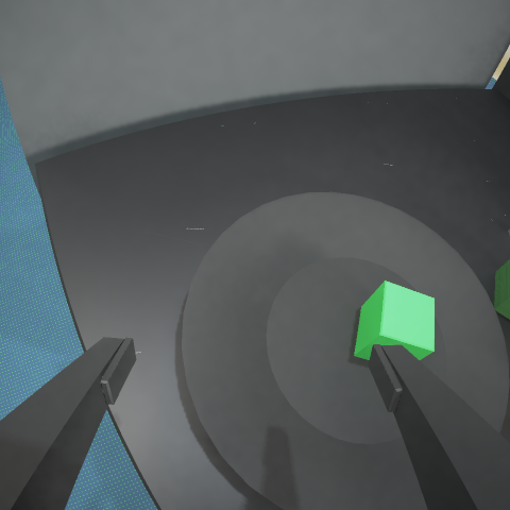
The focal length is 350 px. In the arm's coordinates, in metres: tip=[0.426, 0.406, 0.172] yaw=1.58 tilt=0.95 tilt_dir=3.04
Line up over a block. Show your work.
Block: pixel (396, 321)
Going straight down, the gripper lands at: (228, 401)
Error right in the picture ≈ 0.083 m
Error up in the picture ≈ 0.038 m
Picture right, in the arm's axes = (cos(yaw), sin(yaw)) = (cos(1.58), sin(1.58)) = (-0.009, 1.000)
Picture up, in the arm's axes = (-sin(yaw), cos(yaw)) = (-1.000, -0.009)
Move = error right × picture right + error up × picture up = 0.083 × (-0.009, 1.000) + 0.038 × (-1.000, -0.009) = (-0.039, 0.083) m
Target = tip + move = (0.426, 0.406) + (-0.039, 0.083) = (0.387, 0.489) m
Length of the move = √((-0.039)² + 0.083²) = 0.092 m
Lined up to begin with (within 0.02 m)? 0.092 ≥ 0.02, so no
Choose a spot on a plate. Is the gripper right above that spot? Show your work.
Plate: pixel (302, 345)
Going straight down, the gripper lands at: (228, 401)
Error right in the picture ≈ 0.041 m
Error up in the picture ≈ 0.036 m
Picture right, in the arm's axes = (cos(yaw), sin(yaw)) = (cos(1.58), sin(1.58)) = (-0.009, 1.000)
Picture up, in the arm's axes = (-sin(yaw), cos(yaw)) = (-1.000, -0.009)
Move = error right × picture right + error up × picture up = 0.041 × (-0.009, 1.000) + 0.036 × (-1.000, -0.009) = (-0.036, 0.041) m
Target = tip + move = (0.426, 0.406) + (-0.036, 0.041) = (0.390, 0.447) m
Length of the move = √((-0.036)² + 0.041²) = 0.055 m
Lined up (within 0.02 m)? 0.055 ≥ 0.02, so no
